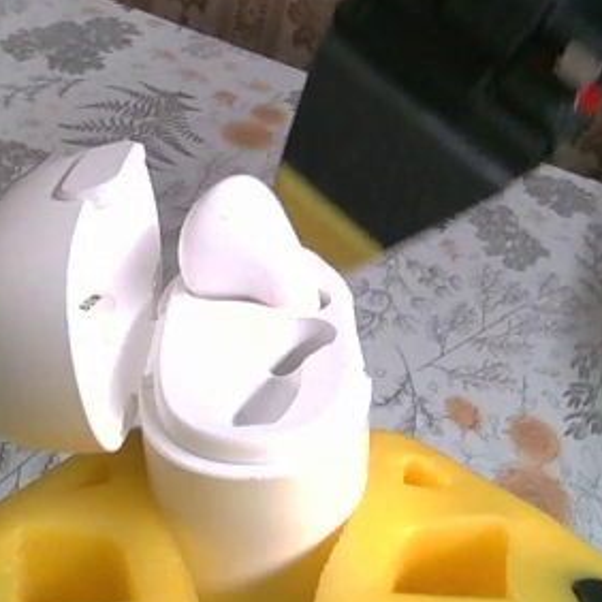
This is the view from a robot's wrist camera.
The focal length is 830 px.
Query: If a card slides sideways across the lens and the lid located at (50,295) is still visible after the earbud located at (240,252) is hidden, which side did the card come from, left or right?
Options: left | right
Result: right
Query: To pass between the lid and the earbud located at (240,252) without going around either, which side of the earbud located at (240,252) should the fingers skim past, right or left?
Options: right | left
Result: left
